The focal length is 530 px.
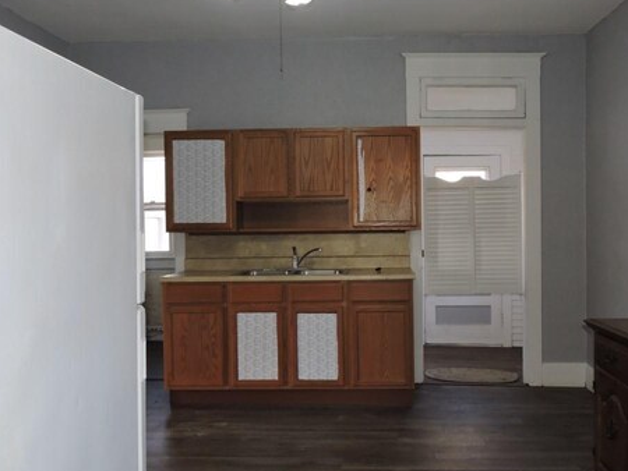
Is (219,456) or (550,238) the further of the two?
(550,238)

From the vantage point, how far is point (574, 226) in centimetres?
418

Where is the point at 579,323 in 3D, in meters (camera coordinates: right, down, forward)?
(2.14, 0.71, 4.17)

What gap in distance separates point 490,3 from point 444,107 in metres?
0.87

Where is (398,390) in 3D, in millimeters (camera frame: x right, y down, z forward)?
(615, 1125, 3822)

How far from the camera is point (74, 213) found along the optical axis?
1238mm

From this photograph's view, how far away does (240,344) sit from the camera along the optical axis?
385cm

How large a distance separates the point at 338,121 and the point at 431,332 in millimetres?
2660

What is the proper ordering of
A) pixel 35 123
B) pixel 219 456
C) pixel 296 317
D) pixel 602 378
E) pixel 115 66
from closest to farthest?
pixel 35 123 < pixel 602 378 < pixel 219 456 < pixel 296 317 < pixel 115 66

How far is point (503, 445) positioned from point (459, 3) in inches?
114

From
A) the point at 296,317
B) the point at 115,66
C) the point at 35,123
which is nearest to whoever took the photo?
the point at 35,123

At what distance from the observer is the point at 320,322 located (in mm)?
3789

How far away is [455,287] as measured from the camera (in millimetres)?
5511

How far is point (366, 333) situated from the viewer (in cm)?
376

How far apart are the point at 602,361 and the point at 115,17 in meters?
3.85

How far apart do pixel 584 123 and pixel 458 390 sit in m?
2.35

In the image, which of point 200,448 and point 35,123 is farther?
point 200,448

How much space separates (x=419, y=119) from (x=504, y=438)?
2.44m

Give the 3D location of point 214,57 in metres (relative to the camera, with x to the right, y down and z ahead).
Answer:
(-0.81, -1.46, 4.42)

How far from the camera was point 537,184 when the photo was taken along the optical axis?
13.7 feet

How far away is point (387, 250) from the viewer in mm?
4343

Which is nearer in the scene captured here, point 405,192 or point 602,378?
point 602,378

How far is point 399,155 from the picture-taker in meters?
3.96
